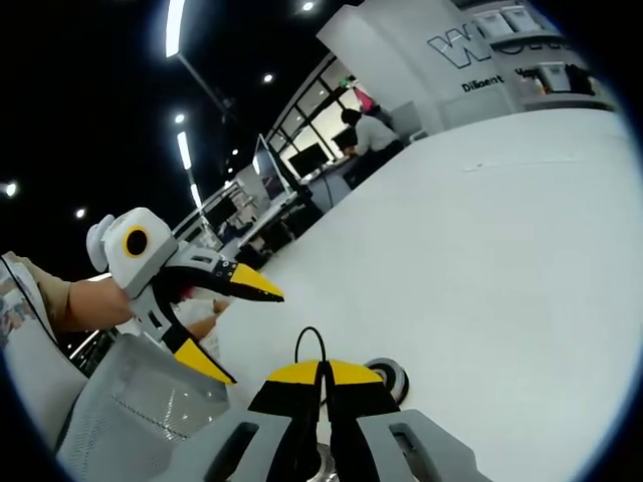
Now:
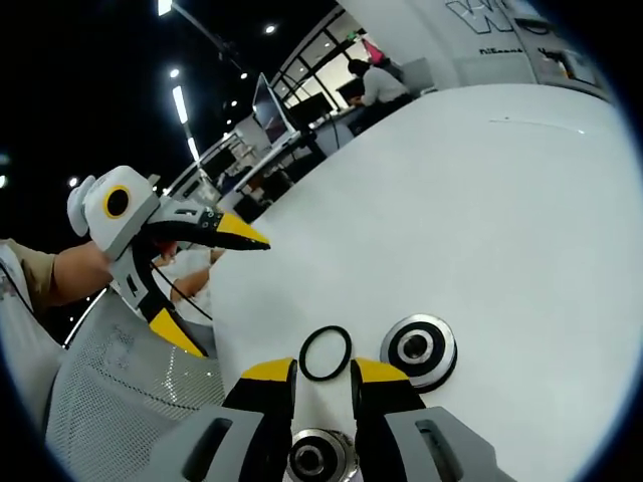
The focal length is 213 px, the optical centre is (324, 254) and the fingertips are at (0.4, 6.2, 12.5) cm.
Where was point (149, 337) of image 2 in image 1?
[163, 372]
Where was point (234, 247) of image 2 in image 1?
[248, 297]
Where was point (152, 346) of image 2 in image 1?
[165, 380]
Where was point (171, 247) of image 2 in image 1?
[188, 291]
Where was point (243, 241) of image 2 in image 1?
[256, 292]
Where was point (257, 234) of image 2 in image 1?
[270, 286]
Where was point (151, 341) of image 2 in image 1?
[165, 376]
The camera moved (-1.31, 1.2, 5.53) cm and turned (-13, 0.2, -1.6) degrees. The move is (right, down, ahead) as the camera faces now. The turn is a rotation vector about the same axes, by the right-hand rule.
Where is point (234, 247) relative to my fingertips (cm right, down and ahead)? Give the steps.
In image 1: (248, 297)
Lens distortion: too large to triangulate
Estimated depth ~ 17.4 cm
Right of the camera ~ -7.8 cm
Down from the camera ~ -0.6 cm
Offset = (right, down, depth) - fingertips = (-7.8, -0.6, 17.4) - (0.4, 6.2, 12.5) = (-8.2, -6.8, 4.9) cm
Between the fingers? no
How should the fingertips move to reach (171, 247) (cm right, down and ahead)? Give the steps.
In image 1: (188, 291)
Lens distortion: too large to triangulate
Estimated depth ~ 19.6 cm
Right of the camera ~ -17.3 cm
Down from the camera ~ -0.8 cm
Offset = (right, down, depth) - fingertips = (-17.3, -0.8, 19.6) - (0.4, 6.2, 12.5) = (-17.7, -7.0, 7.1) cm
Between the fingers? no
